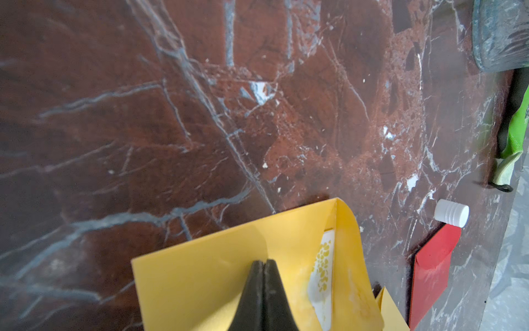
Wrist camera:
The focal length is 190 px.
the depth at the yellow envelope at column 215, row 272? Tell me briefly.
In camera coordinates, the yellow envelope at column 215, row 272 has a depth of 8.5 cm.
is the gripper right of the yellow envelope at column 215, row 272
yes
